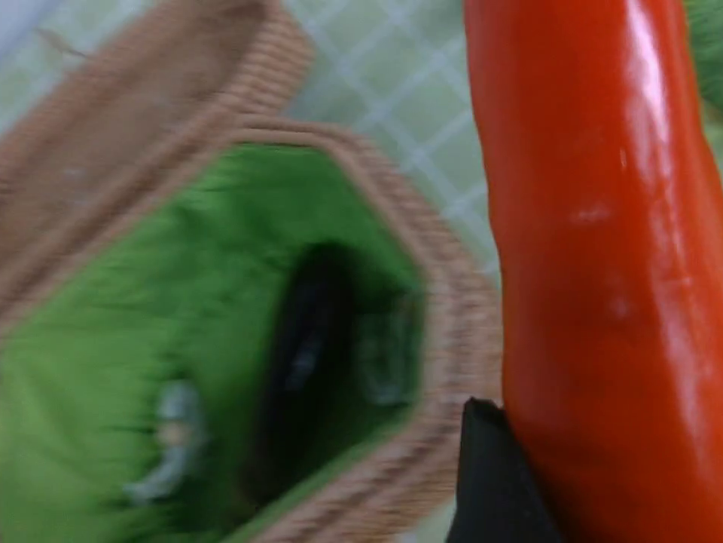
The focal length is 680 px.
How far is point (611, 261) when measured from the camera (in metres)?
0.078

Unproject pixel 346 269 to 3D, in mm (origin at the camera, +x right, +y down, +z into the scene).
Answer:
(-7, -1, 339)

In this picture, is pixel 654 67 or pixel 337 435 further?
pixel 337 435

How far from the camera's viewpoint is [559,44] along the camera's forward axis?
0.258 feet

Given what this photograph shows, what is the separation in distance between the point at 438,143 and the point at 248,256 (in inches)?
5.46

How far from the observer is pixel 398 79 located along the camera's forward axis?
43.6 cm

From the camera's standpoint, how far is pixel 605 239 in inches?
3.07

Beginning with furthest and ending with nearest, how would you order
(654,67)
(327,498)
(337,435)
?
(337,435) > (327,498) > (654,67)

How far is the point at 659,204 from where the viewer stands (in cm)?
7.5

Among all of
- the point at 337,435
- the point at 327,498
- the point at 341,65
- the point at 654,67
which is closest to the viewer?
the point at 654,67

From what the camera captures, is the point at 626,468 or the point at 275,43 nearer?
the point at 626,468

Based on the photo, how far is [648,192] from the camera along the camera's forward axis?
0.075 m

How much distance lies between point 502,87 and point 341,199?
221 mm

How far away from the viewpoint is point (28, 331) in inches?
12.62

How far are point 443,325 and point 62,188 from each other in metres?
0.280

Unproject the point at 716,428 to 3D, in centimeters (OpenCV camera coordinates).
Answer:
(4.0, 1.8, 7.6)

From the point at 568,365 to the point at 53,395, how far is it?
1.002 feet

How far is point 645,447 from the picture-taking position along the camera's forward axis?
7.9 cm

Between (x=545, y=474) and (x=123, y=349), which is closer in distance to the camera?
(x=545, y=474)

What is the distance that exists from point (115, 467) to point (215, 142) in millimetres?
171

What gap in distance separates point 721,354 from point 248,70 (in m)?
0.331

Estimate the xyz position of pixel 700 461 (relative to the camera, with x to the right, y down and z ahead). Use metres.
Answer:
(0.038, 0.021, 0.077)

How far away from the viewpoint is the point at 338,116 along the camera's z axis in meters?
0.443
